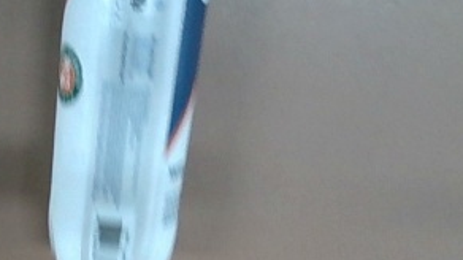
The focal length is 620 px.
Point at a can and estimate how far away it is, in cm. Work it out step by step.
Pixel: (126, 80)
Opposite edges: (59, 75), (193, 91)
Size in pixels = sqrt((193 - 59)^2 + (91 - 75)^2) = 135 px
Actual size ≈ 6.9 cm
Distance from the camera = focal length * actual size / size in pixels = 620 * 6.9 / 135 = 31.7 cm
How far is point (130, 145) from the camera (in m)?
0.313
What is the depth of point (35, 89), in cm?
36.5
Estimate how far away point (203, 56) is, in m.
0.357
